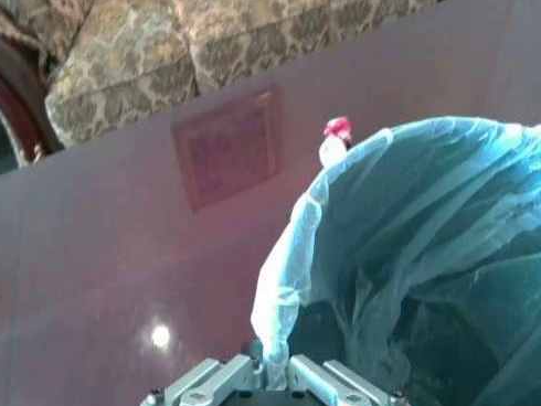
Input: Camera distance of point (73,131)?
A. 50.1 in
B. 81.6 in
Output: A.
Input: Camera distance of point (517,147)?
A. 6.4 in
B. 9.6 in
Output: B.
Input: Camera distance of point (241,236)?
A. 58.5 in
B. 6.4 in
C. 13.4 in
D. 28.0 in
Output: D.
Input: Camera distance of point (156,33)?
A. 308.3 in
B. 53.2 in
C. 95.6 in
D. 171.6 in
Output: B.
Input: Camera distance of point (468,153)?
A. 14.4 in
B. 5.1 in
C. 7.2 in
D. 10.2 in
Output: D.
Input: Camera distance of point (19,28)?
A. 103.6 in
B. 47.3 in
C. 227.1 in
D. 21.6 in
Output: B.
